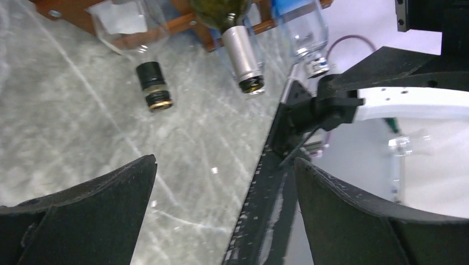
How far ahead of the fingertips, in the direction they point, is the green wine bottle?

Roughly 17.9 cm.

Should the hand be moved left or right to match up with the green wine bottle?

Left.

